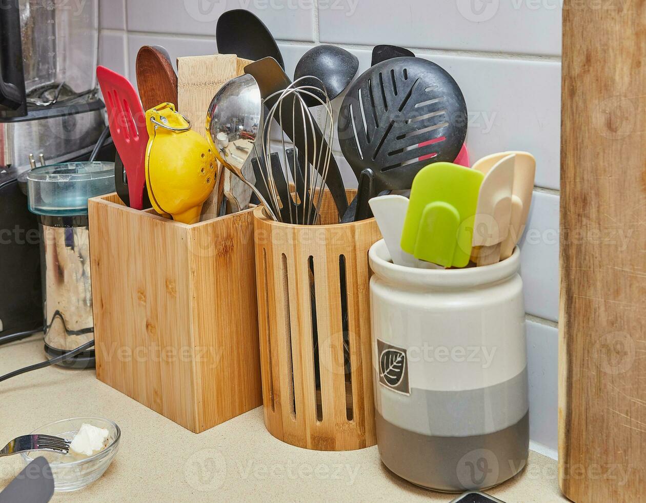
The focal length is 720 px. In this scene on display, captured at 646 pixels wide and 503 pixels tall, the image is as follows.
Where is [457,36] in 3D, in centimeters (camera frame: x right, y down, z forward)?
(11, -18, 61)

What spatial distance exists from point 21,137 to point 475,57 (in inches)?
20.7

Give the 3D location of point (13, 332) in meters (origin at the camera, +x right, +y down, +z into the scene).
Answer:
(-0.37, 0.10, 0.85)

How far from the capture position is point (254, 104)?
1.89 feet

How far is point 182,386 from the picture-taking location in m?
0.66

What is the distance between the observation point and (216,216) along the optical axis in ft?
2.26

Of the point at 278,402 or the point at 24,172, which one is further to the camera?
the point at 24,172

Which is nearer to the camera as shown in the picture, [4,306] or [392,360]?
[392,360]

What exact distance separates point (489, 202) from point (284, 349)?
0.75 feet

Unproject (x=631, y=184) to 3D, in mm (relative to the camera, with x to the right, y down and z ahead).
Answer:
(198, -43, 461)

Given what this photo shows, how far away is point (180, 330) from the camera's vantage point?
64cm

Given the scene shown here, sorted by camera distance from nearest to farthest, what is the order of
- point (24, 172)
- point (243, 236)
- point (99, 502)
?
point (99, 502) < point (243, 236) < point (24, 172)

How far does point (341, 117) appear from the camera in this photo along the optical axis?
0.63m

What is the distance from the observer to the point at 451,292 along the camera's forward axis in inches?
19.8

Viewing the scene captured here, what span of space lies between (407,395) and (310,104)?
1.01 ft

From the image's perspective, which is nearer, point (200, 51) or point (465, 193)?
point (465, 193)

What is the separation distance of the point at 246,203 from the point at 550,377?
0.32 m

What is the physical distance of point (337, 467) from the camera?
0.59 metres

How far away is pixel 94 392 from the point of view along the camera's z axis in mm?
748

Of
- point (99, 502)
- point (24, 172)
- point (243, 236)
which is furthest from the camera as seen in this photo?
point (24, 172)

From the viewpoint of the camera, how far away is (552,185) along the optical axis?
22.3 inches

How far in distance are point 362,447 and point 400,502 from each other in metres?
0.08

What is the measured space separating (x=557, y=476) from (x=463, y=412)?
0.12 m
